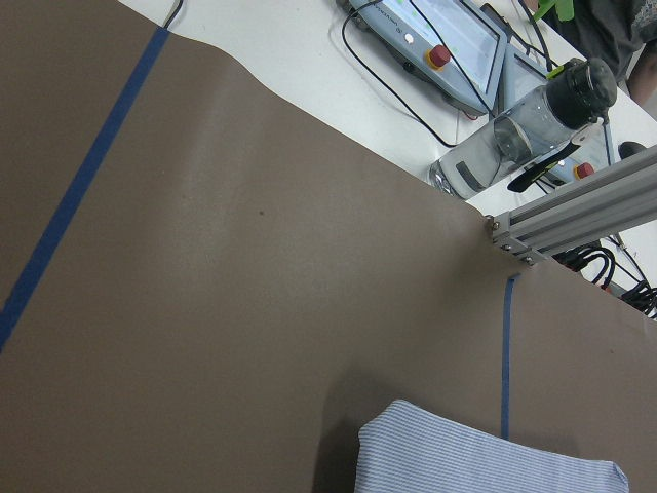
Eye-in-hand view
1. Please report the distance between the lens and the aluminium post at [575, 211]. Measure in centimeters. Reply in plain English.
The distance between the lens and the aluminium post at [575, 211] is 43.4 cm.
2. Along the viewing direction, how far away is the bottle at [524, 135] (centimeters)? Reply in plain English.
The bottle at [524, 135] lies at roughly 54.2 cm from the camera.
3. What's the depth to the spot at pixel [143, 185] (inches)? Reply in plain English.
Looking through the camera, the spot at pixel [143, 185] is about 12.9 in away.
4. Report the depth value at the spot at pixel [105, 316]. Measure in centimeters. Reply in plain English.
Measured from the camera, the spot at pixel [105, 316] is 28.8 cm away.
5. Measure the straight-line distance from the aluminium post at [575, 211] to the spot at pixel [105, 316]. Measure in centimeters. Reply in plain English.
The aluminium post at [575, 211] and the spot at pixel [105, 316] are 39.5 cm apart.
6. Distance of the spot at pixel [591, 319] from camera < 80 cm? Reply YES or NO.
YES
